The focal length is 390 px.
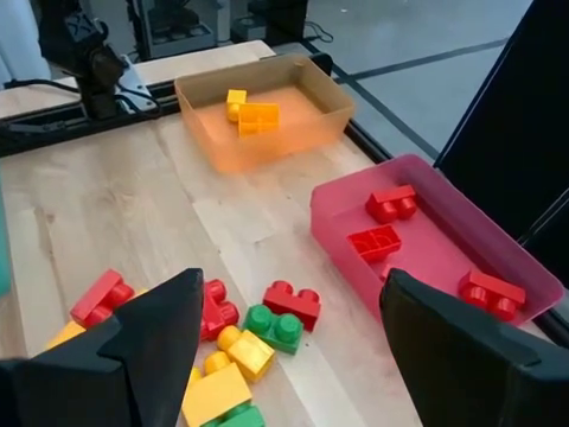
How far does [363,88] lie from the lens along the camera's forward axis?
2.346 m

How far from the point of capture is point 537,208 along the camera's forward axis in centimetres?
147.9

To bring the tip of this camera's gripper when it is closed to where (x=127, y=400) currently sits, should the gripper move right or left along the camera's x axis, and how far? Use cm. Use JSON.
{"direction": "left", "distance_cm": 2.7}

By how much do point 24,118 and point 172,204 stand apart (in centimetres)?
30.0

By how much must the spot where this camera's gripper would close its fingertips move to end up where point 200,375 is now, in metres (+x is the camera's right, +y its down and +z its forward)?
(-0.089, 0.147, 0.277)

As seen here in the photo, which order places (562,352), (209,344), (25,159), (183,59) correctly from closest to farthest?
(562,352), (209,344), (25,159), (183,59)

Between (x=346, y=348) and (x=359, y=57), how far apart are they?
8.255ft

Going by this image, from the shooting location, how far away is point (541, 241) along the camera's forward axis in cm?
149.6

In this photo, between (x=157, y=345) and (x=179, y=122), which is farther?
(x=179, y=122)

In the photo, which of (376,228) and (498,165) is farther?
(498,165)

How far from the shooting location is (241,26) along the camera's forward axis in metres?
2.467

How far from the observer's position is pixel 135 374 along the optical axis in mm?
59

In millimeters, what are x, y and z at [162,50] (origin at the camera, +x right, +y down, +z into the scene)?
(-742, -993, 2286)

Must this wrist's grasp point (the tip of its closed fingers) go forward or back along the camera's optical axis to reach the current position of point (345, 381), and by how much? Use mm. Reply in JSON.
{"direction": "forward", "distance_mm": 297}

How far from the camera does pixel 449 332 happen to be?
7.5cm

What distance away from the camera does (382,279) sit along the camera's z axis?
450 millimetres

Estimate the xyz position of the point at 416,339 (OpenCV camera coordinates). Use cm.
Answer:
(2.9, 2.8, 8.7)

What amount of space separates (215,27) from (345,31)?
1007 millimetres

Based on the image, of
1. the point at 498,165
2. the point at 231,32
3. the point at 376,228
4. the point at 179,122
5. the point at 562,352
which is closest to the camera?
the point at 562,352

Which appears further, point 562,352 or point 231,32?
point 231,32

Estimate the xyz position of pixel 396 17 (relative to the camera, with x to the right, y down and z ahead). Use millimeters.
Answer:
(878, -1551, 3085)

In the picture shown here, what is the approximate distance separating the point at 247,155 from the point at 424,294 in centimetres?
50.8

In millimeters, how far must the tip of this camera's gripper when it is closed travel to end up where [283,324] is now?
308

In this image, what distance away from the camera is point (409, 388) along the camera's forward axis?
0.299 feet

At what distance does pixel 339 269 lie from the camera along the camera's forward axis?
0.495m

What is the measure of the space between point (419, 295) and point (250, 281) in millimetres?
395

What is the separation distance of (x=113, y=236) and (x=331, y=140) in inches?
14.87
